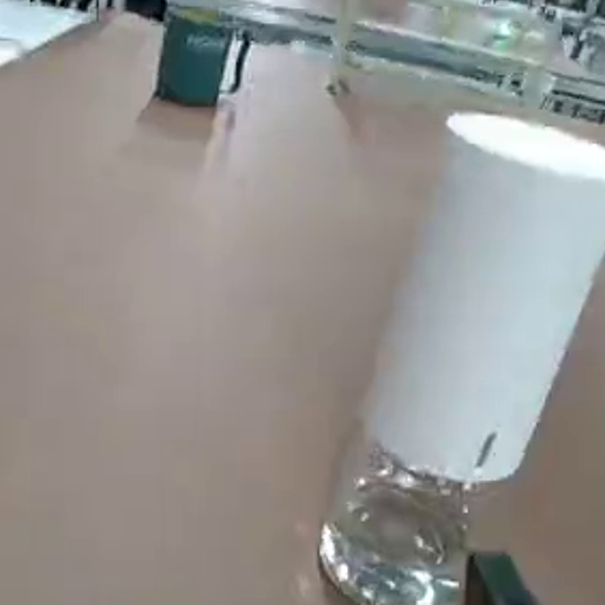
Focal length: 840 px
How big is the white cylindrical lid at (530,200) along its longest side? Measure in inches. around 4.7 inches
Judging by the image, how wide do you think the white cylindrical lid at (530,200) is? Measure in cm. around 5.4 centimeters
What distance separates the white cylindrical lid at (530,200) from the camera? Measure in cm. around 24.2 centimeters
